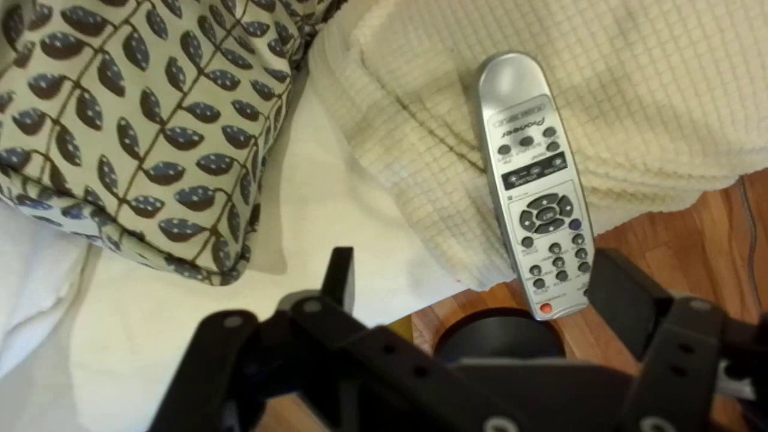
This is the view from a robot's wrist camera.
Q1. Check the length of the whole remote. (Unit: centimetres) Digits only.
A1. 16

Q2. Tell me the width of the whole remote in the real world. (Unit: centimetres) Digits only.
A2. 5

